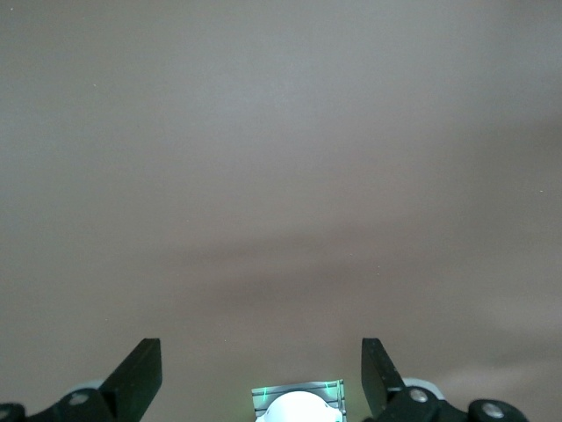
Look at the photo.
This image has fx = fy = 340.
Let me know whether point (66, 98) is farther from the camera than 270 mm.
=> Yep.
Compute the depth of point (423, 334) in camera coordinates. I need it in mm.
=> 700 mm.
Farther one, point (242, 25) or point (269, 335)?
=> Point (269, 335).
What's the range from the camera to point (384, 93) (mm)?
=> 607 mm.
What's the z-distance of point (341, 38) from the camera (mm)?
=> 587 mm.
Range to point (16, 30) (mm)?
=> 576 mm.
